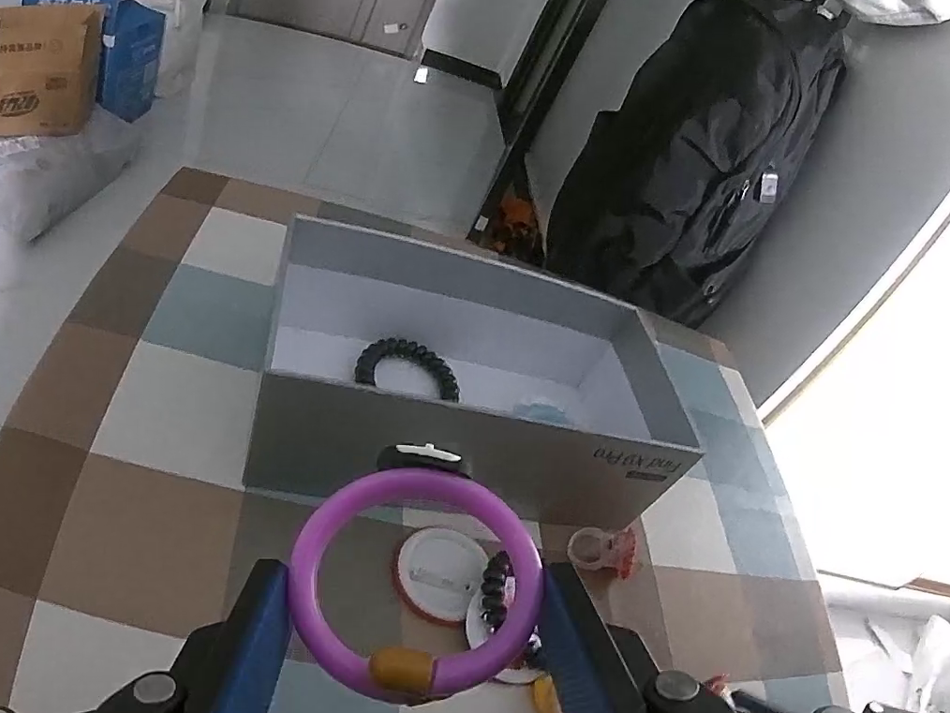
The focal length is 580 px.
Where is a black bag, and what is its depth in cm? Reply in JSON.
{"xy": [681, 174], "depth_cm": 47.4}
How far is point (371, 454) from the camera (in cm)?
20.3
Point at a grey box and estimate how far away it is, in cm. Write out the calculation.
Location: (519, 335)
Edges: (267, 349), (688, 419)
Size in pixels = √((688 − 267)² + (419 − 349)²) = 427 px
Actual size ≈ 19.5 cm
Depth = focal length × actual size ÷ size in pixels = 580 × 19.5 ÷ 427 = 26.5 cm
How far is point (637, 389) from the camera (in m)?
0.27
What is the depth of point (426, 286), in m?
0.26
